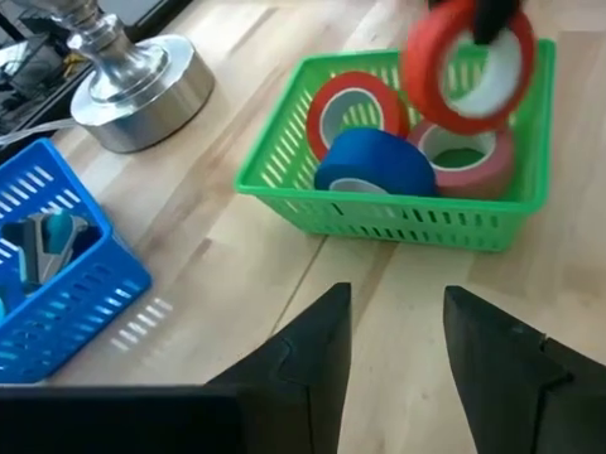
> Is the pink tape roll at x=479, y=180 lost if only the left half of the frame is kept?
yes
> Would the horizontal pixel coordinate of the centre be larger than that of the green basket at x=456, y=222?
no
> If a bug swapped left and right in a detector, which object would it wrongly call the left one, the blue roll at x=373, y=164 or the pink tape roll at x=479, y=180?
the pink tape roll
